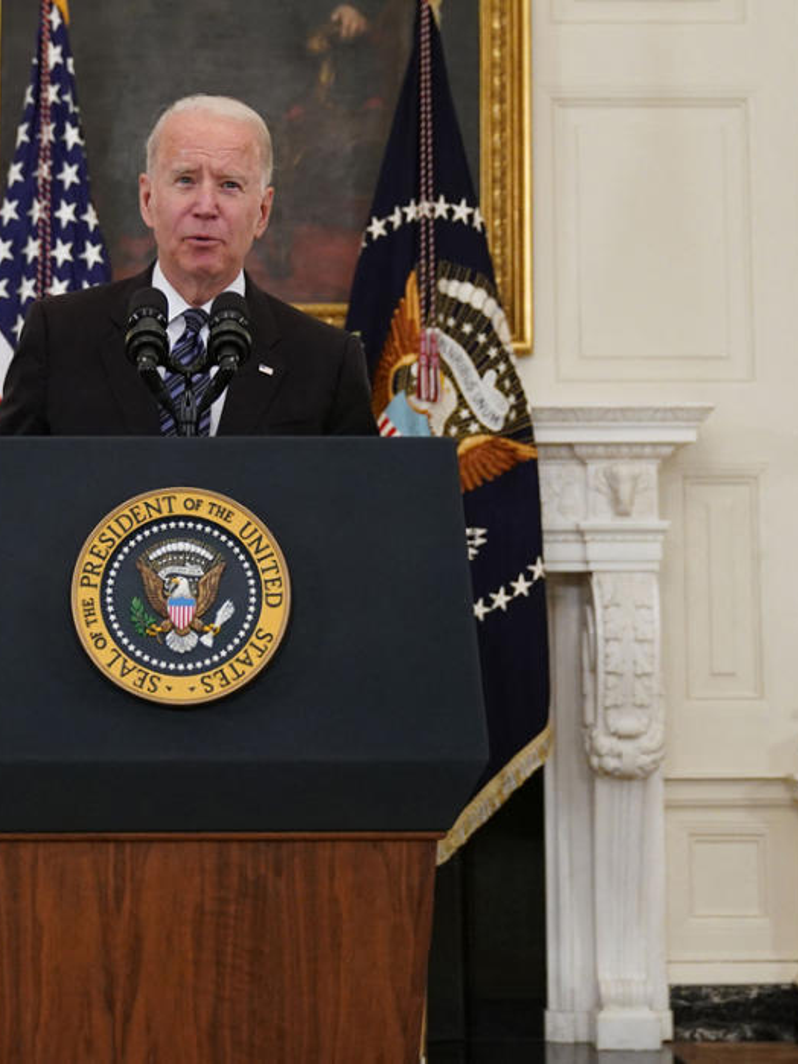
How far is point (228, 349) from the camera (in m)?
2.074
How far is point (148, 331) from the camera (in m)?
2.090
